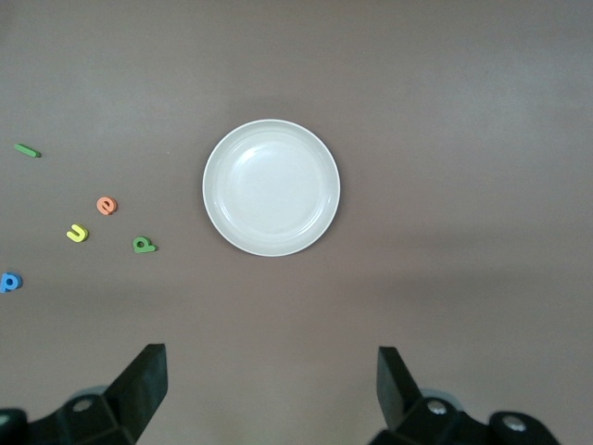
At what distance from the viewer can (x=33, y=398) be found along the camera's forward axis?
603 millimetres

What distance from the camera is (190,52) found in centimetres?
50.5

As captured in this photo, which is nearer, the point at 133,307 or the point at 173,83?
the point at 173,83

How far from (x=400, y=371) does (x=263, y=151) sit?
440 mm

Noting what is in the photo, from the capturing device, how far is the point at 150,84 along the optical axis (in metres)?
0.512

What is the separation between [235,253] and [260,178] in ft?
0.407

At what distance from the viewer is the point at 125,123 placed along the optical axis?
522mm

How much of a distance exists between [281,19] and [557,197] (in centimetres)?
49.3

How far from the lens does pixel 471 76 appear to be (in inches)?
20.30

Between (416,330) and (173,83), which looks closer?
(173,83)

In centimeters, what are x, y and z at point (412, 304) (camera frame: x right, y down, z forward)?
(18.4, 13.0, 57.9)

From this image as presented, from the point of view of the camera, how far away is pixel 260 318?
58.1 cm

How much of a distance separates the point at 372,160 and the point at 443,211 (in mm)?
137

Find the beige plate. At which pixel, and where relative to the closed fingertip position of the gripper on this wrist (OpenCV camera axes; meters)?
(271, 185), offset (-0.029, -0.117, 0.373)

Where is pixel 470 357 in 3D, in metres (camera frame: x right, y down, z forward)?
(0.288, 0.224, 0.597)

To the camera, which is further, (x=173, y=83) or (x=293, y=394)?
(x=293, y=394)

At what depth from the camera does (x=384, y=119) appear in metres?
0.525

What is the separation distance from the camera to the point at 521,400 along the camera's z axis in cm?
61.2
